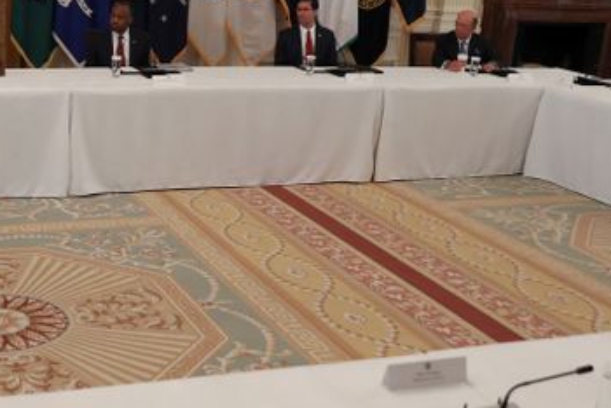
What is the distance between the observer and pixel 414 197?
6.63 m

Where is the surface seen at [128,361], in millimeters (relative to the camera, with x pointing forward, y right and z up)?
(3835, -723, -648)

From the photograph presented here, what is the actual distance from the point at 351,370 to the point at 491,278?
9.72 ft

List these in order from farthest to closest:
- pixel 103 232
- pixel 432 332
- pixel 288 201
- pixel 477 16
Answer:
pixel 477 16
pixel 288 201
pixel 103 232
pixel 432 332

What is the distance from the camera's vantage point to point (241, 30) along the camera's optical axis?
8.76m

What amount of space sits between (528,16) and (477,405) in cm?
816

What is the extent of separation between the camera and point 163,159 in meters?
6.11

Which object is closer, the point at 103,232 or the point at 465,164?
the point at 103,232

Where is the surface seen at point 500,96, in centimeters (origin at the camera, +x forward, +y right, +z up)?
(711, 134, 75)

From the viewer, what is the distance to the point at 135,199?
19.6 feet

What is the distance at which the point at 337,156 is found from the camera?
22.0 ft

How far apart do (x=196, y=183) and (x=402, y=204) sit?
135 cm

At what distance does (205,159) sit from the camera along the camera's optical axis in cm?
625

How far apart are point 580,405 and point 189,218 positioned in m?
3.62

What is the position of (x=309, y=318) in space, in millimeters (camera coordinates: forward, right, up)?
(4483, 17, -534)

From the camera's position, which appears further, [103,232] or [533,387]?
[103,232]

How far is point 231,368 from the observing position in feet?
12.7

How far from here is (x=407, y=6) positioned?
9.33m

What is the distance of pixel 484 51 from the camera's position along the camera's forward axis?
26.0 ft

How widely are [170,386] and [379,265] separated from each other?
314 centimetres

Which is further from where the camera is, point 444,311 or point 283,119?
point 283,119

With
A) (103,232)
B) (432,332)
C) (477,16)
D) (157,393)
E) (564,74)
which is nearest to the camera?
(157,393)

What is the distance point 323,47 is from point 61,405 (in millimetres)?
5962
